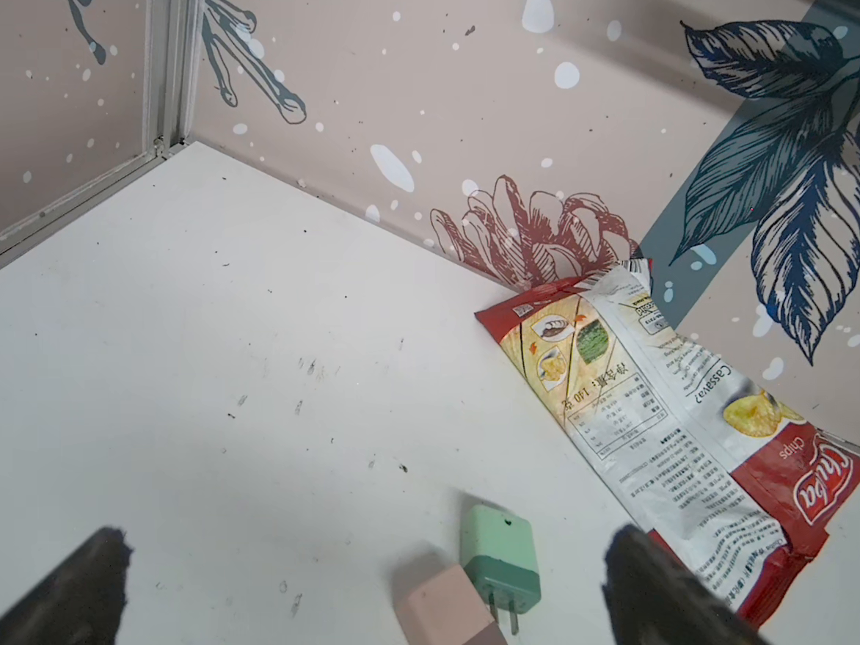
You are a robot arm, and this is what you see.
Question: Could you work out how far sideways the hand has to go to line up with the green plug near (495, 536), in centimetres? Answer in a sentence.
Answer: The horizontal offset in the image from the tool tip to the green plug near (495, 536) is 8.3 centimetres right.

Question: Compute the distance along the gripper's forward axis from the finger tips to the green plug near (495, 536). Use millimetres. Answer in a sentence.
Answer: Measured along the approach axis, the fingertips are short of the green plug near (495, 536) by 139 millimetres.

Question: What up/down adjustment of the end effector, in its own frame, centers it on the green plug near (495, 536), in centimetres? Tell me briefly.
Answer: Move 18.5 centimetres down.

